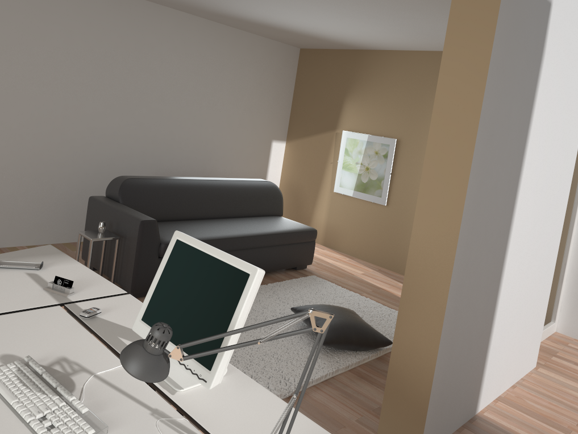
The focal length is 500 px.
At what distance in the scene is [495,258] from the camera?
2909 millimetres

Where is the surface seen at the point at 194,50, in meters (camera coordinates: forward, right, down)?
(5.70, -1.12, -1.95)

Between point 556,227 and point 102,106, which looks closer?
point 556,227

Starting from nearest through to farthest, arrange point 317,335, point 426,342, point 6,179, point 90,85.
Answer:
point 317,335, point 426,342, point 6,179, point 90,85

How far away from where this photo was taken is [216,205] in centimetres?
520

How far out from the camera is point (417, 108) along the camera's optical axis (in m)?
5.74

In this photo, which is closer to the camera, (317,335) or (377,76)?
(317,335)

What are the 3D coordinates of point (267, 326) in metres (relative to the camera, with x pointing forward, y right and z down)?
(3.91, -0.16, 0.82)

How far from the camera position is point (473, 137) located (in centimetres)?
239

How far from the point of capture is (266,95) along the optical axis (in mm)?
6689

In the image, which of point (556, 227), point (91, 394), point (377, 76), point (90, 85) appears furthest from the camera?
point (377, 76)

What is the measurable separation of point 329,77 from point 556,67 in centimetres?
387

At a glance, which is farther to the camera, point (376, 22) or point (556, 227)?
point (376, 22)

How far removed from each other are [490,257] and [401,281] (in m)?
2.93

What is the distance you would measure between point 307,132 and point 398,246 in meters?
2.04

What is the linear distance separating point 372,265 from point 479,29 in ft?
13.6

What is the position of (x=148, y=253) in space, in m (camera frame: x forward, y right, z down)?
(4.04, -1.12, 0.28)

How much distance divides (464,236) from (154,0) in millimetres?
4148

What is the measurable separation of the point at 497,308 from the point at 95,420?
2.45 meters

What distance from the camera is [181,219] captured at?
16.0 ft

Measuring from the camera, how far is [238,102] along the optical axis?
6.37 meters

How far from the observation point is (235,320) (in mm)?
1589

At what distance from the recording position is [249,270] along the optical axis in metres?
1.61
